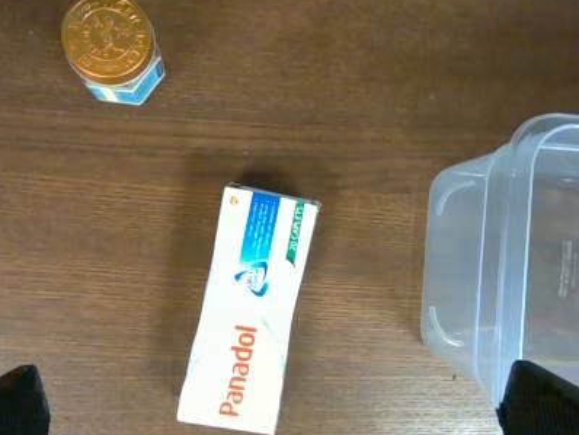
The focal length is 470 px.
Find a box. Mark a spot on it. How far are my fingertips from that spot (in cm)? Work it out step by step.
Where the fingertips would meet: pixel (275, 389), depth ≈ 9.5 cm
Box: pixel (234, 381), depth ≈ 23.5 cm
Forward = object depth − fingertip depth = 23.5 − 9.5 = 14.0 cm
Right of the fingertips ≈ -2.2 cm
Down from the fingertips ≈ 4.6 cm
Distance = √(forward² + right² + down²) = √(14.0² + (-2.2)² + 4.6²) = 14.9 cm
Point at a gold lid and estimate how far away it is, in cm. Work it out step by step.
Location: (108, 37)
Edge pixels: (63, 40), (153, 40)
Apparent span = 153 − 63 = 90 px
Real span ≈ 3.9 cm
Depth = focal length × real span / apparent span = 470 × 3.9 / 90 = 20.4 cm
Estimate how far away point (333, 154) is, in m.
0.275
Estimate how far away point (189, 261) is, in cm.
26.2
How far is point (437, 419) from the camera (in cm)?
28.2
